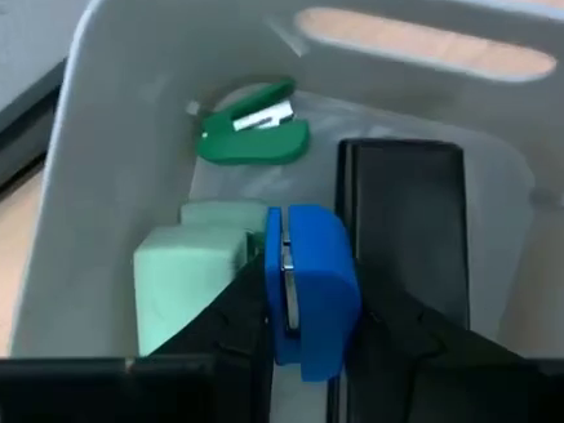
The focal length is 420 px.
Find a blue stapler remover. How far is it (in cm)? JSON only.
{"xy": [306, 286], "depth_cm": 8.2}
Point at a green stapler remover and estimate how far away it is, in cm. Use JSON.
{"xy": [249, 139], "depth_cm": 14.0}
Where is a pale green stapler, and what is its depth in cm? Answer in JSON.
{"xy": [190, 275], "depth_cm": 10.5}
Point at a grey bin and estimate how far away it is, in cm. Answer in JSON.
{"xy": [105, 112], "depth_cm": 9.6}
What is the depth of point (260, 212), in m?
0.135
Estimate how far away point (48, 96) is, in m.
0.150
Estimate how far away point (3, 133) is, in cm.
15.3
